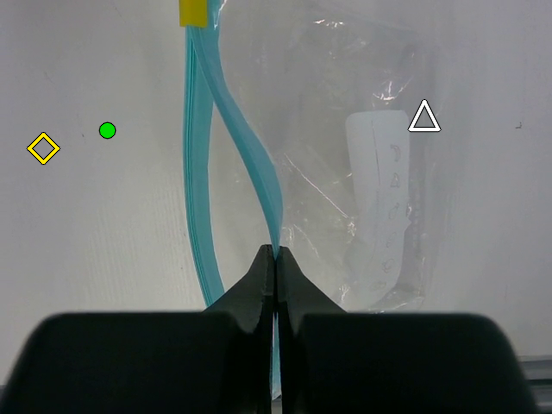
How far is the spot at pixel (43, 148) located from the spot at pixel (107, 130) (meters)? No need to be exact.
Approximately 0.06 m
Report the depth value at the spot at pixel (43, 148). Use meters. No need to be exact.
Approximately 0.27 m
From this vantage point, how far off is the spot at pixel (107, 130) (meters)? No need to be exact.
Approximately 0.26 m
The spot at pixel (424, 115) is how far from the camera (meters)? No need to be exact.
Approximately 0.25 m
